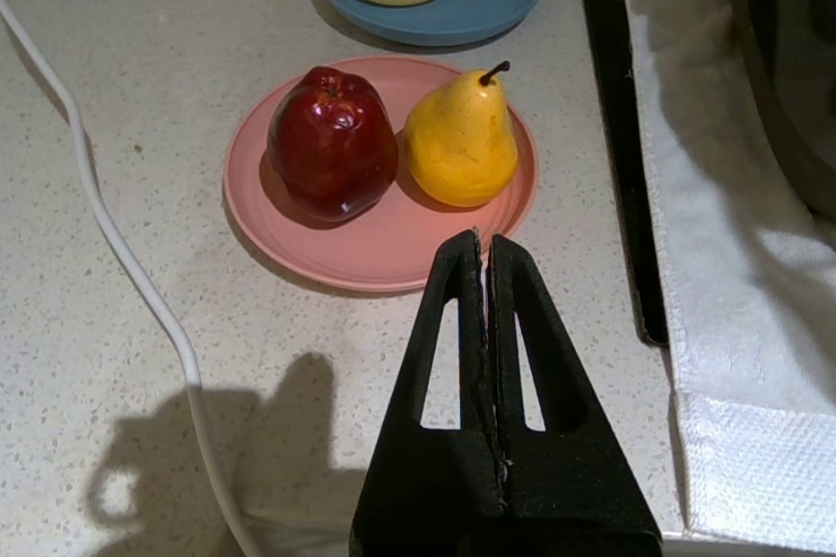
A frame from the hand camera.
**The red apple: how wide?
[A] 0.044 metres
[B] 0.065 metres
[C] 0.030 metres
[D] 0.095 metres**
B

**Does the yellow pear measure wider than 0.1 metres across?
[A] No
[B] Yes**
A

